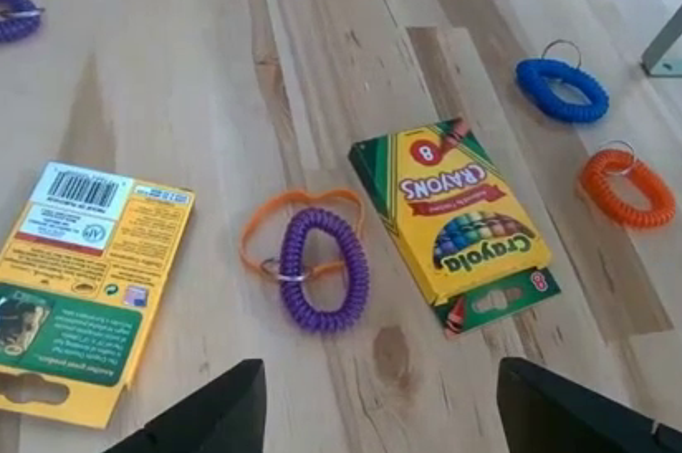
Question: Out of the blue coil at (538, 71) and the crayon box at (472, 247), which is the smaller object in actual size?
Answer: The blue coil

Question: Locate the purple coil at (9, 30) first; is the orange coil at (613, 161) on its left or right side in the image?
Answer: Right

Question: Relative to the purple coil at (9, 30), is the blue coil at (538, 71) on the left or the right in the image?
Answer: Right

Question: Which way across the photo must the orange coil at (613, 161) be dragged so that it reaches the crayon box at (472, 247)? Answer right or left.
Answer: Left

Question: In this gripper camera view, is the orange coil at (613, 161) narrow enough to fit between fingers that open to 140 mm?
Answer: Yes

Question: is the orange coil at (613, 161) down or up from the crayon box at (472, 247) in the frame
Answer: Up

